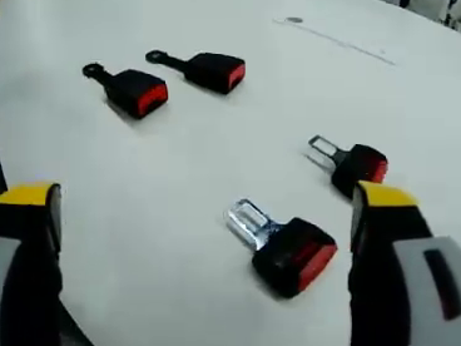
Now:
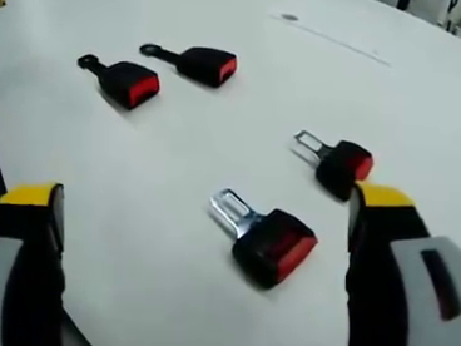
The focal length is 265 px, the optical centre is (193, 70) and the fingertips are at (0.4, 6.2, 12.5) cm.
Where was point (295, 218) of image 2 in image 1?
[315, 227]
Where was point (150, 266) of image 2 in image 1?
[165, 278]
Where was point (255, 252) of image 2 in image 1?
[274, 262]
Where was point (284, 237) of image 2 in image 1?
[305, 246]
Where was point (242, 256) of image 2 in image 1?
[262, 267]
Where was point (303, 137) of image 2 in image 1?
[317, 142]
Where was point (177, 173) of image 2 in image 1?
[189, 183]
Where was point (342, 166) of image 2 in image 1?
[357, 170]
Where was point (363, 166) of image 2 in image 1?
[379, 169]
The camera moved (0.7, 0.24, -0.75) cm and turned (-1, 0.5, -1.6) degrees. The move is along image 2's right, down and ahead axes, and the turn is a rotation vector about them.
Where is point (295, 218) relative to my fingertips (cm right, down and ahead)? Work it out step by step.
Match in image 1: (315, 227)
Lens distortion: too large to triangulate
Depth by eye ≈ 15.8 cm
Right of the camera ≈ 7.3 cm
Down from the camera ≈ 10.6 cm
From the fingertips = (right, down, depth) − fingertips = (7.3, 10.6, 15.8) − (0.4, 6.2, 12.5) = (6.9, 4.4, 3.3) cm
Between the fingers? no
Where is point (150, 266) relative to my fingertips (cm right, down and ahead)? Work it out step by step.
Match in image 1: (165, 278)
Lens distortion: too large to triangulate
Depth by eye ≈ 15.0 cm
Right of the camera ≈ -3.1 cm
Down from the camera ≈ 14.1 cm
From the fingertips = (right, down, depth) − fingertips = (-3.1, 14.1, 15.0) − (0.4, 6.2, 12.5) = (-3.5, 7.9, 2.5) cm
Between the fingers? no
